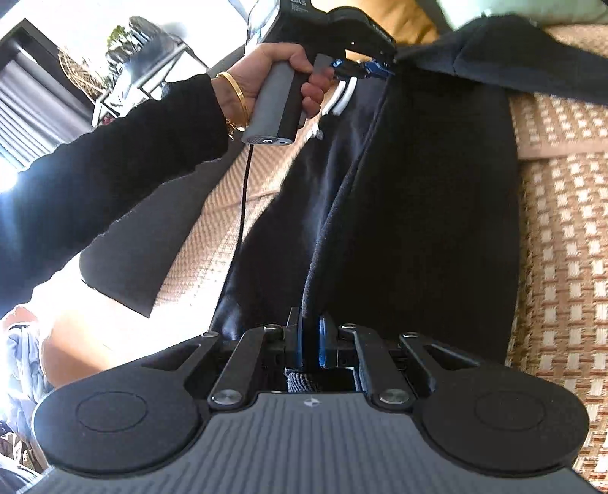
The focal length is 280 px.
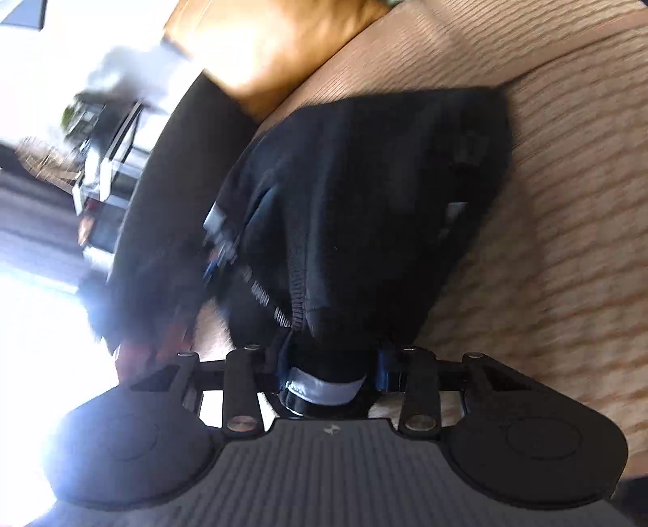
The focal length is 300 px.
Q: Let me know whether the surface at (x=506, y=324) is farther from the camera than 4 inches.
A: yes
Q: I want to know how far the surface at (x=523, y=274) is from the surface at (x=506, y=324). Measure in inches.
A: 1.1 inches
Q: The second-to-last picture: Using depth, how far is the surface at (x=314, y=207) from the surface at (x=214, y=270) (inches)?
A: 7.8 inches
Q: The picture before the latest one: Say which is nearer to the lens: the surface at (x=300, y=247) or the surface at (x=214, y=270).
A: the surface at (x=300, y=247)
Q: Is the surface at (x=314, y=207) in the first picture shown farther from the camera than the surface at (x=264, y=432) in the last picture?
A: yes
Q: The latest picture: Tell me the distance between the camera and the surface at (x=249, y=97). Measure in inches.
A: 24.0 inches
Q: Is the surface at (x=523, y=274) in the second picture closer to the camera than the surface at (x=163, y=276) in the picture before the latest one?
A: yes
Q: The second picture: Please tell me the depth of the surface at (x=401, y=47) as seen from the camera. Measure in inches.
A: 11.6 inches
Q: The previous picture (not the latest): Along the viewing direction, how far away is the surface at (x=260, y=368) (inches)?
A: 2.8 inches
